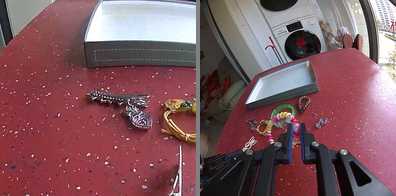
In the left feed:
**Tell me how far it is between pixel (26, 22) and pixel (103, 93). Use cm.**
Roughly 102.8 cm

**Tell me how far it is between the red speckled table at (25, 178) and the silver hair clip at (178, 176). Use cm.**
Roughly 12.9 cm

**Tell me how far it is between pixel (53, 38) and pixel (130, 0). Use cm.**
Roughly 16.8 cm

